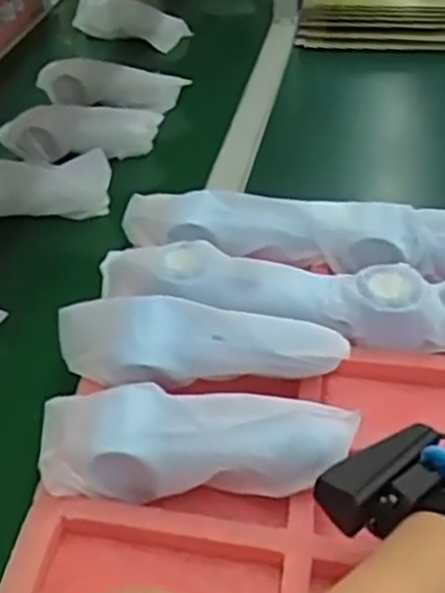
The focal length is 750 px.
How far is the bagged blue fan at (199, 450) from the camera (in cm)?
48.5
